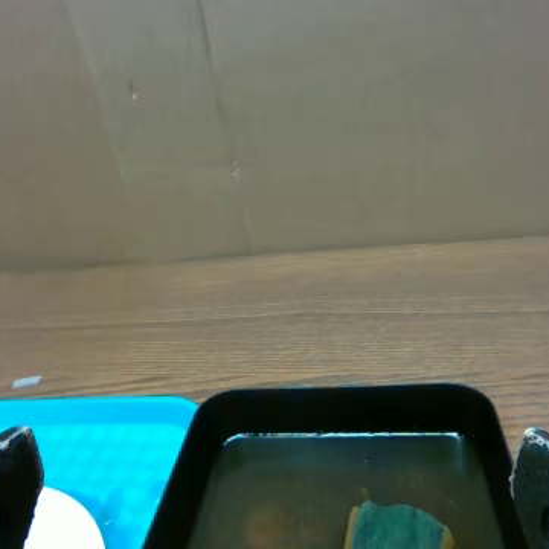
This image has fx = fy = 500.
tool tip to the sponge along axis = 111 millimeters.
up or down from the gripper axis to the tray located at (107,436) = Down.
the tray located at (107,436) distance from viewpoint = 373 millimeters.
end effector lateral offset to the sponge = 61 millimeters to the right.
